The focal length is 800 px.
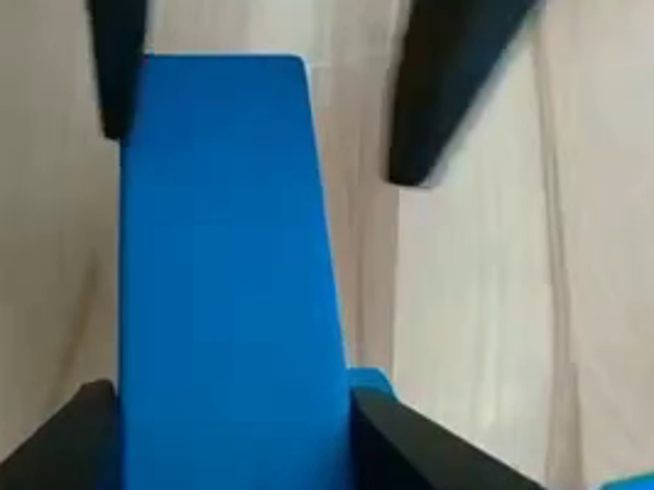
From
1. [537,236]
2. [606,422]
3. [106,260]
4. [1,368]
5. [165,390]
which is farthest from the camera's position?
[537,236]

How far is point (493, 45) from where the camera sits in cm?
11.6

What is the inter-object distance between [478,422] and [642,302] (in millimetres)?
65

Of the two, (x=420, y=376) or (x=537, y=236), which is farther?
(x=537, y=236)

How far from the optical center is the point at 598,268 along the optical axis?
0.740ft

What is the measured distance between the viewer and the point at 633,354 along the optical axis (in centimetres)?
21.5

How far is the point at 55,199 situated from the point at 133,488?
10.0cm

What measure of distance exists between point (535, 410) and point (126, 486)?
0.126 metres

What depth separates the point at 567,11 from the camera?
0.280 m

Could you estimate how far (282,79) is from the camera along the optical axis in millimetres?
127

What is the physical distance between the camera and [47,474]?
0.073 m

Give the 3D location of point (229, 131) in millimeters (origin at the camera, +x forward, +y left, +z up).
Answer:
(119, 15, 17)

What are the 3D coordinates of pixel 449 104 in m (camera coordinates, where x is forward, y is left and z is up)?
(0.118, -0.016, 0.019)

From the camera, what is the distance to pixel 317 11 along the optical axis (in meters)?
0.238

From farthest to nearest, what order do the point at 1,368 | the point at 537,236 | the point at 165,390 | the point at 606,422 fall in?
1. the point at 537,236
2. the point at 606,422
3. the point at 1,368
4. the point at 165,390

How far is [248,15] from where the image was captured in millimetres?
227

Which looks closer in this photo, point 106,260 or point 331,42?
point 106,260

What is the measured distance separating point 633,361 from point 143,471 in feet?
0.507

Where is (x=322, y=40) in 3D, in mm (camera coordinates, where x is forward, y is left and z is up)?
(233, 3, 58)

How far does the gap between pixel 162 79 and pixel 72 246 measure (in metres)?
0.063

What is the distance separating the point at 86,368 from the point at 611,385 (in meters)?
0.126

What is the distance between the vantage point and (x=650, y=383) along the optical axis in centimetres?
21.2

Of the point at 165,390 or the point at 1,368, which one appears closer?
the point at 165,390
